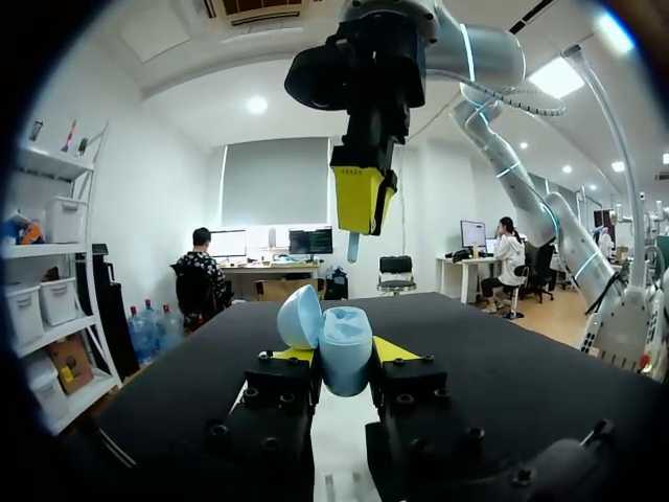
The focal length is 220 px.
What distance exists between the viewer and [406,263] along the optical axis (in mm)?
2066

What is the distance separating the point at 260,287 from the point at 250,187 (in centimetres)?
190.6

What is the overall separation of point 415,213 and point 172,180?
323.6 centimetres

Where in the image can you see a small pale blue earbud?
(354, 248)

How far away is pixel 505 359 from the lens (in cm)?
23.4

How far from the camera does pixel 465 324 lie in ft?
1.287

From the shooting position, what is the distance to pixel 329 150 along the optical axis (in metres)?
2.847

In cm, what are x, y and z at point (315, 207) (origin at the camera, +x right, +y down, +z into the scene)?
(-39.3, -62.9, 283.7)

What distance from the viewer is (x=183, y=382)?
0.199 meters

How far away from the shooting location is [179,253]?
214.2 centimetres

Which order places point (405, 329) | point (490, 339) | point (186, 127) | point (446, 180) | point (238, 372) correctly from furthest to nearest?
point (446, 180) → point (186, 127) → point (405, 329) → point (490, 339) → point (238, 372)

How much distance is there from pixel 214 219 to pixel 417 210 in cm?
289.3

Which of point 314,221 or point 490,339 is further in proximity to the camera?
point 314,221

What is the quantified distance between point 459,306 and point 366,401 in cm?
43.2

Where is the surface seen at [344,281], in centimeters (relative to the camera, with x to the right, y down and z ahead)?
(-0.8, 30.9, 256.9)

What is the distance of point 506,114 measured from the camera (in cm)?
165.0

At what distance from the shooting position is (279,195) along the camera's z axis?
279.0 cm

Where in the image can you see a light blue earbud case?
(345, 337)

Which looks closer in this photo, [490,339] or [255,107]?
[490,339]
